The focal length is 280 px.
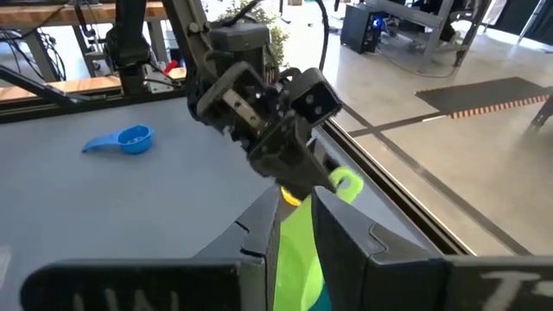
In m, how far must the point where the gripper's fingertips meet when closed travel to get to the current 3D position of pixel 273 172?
0.136

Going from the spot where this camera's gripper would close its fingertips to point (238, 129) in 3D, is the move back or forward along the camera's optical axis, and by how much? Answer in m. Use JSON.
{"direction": "forward", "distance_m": 0.142}

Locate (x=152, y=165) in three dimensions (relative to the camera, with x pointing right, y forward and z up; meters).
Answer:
(-0.214, 0.502, -0.017)

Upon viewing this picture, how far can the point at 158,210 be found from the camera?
1.394 feet

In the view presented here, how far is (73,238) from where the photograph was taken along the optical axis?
381mm

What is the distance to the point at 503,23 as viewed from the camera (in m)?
3.757

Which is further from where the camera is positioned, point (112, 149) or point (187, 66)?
point (112, 149)

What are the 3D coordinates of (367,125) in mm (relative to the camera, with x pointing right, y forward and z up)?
(744, 2239, 240)

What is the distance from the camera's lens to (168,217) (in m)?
0.416

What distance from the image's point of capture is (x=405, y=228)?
0.415 metres

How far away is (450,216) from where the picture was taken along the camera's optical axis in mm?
1570

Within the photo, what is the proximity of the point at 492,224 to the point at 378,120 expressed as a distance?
1.063 m

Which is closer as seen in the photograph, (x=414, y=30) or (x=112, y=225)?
(x=112, y=225)

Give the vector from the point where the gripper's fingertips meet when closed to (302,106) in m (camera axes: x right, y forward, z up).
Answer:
(0.019, 0.179, 0.068)

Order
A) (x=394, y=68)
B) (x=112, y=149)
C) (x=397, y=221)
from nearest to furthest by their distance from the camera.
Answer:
(x=397, y=221)
(x=112, y=149)
(x=394, y=68)

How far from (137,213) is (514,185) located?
2.211 meters

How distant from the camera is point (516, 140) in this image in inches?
85.56

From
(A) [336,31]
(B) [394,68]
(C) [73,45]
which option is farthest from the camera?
(A) [336,31]

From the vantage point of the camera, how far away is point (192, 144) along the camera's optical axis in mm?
554

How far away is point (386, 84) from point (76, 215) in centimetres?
291.8

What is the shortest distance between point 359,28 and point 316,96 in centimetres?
344.3

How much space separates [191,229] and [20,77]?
1.582 ft

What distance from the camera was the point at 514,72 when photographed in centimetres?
319.7

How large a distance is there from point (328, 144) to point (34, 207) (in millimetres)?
500

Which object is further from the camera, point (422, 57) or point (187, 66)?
point (422, 57)

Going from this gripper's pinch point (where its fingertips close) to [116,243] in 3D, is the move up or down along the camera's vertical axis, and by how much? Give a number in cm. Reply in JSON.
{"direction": "down", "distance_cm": 9.9}

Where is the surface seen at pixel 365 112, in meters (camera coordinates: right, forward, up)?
(0.774, 2.373, 0.362)
